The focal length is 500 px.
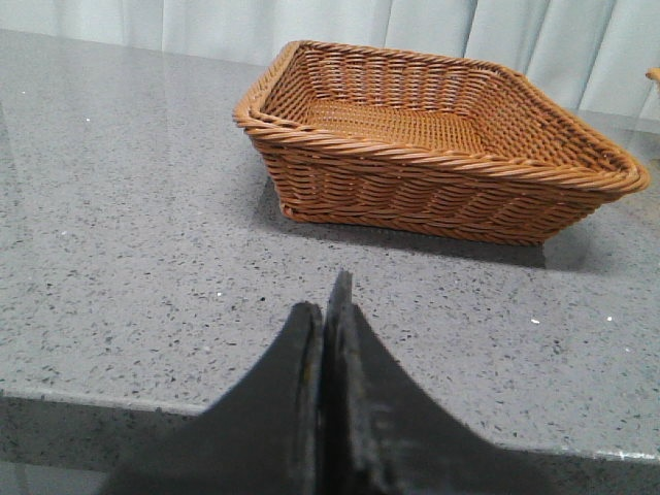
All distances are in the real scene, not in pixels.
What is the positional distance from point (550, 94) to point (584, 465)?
0.684 m

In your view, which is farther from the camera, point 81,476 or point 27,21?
point 27,21

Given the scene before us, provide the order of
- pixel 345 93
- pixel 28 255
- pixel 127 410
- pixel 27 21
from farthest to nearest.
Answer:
1. pixel 27 21
2. pixel 345 93
3. pixel 28 255
4. pixel 127 410

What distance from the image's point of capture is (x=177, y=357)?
8.04 inches

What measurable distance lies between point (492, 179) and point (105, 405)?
0.691 ft

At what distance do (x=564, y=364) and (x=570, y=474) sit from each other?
0.053 m

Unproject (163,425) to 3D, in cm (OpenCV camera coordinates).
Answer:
(-6.0, 7.2, 18.3)

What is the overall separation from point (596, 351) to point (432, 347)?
3.21 inches

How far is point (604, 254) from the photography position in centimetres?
33.6

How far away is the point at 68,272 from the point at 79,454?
0.091 meters

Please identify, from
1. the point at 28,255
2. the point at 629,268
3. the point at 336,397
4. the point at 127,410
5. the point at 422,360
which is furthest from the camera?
the point at 629,268

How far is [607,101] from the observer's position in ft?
2.502

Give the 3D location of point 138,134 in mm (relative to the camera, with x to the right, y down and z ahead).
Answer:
(-160, -75, 425)

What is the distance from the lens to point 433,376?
0.697ft

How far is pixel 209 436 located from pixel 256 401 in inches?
0.42

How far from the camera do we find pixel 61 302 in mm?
224

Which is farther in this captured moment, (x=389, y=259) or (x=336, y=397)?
(x=389, y=259)

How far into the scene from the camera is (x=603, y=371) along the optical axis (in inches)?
9.05

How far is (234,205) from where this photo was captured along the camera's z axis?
0.330 meters

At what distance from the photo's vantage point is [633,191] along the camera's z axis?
280 millimetres

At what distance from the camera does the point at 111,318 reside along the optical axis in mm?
220

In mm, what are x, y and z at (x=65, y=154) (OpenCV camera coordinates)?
(-192, -51, 369)

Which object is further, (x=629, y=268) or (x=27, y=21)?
(x=27, y=21)
